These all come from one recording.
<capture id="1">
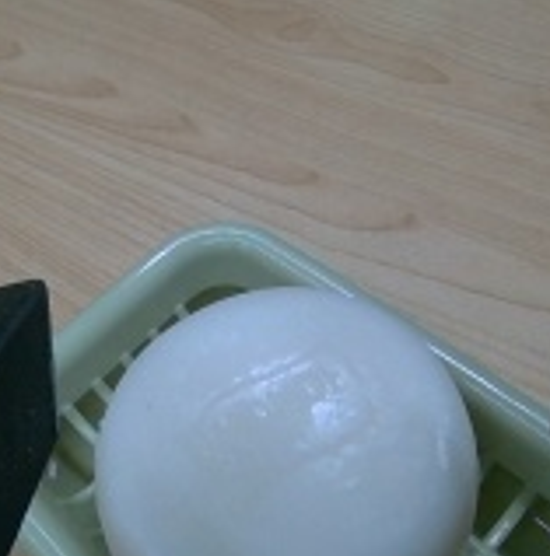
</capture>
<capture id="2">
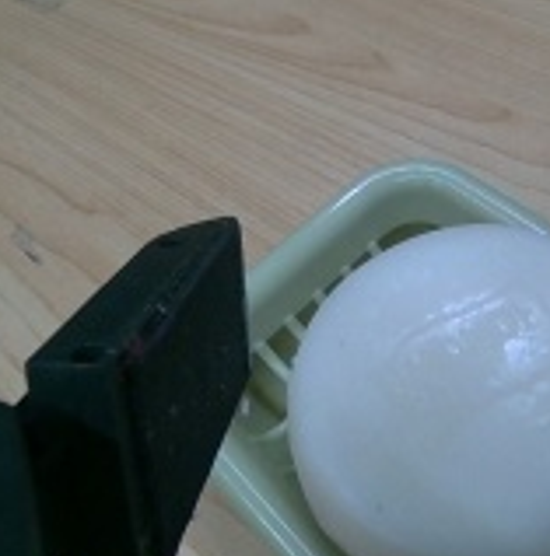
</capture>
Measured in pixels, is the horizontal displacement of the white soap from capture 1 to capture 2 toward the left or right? Right.
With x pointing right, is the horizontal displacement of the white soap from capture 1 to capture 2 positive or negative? Positive.
